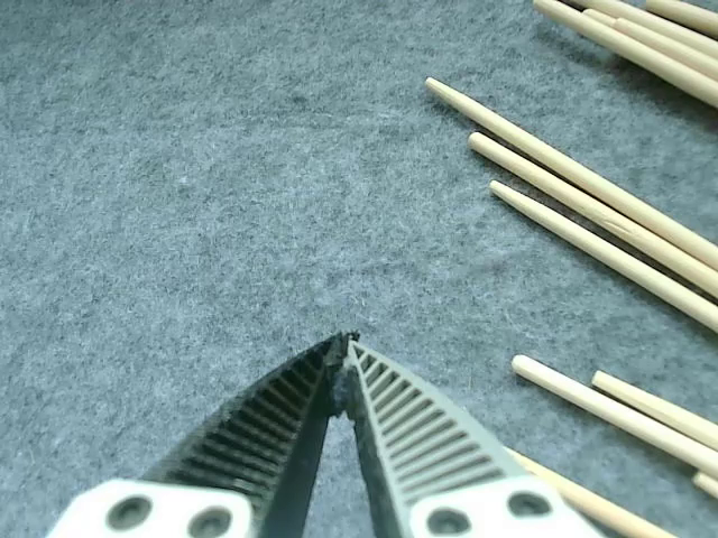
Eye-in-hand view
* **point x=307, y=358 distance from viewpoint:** 4.7in
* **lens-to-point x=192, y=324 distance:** 7.4in
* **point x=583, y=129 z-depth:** 6.4in
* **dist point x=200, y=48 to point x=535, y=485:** 9.1in
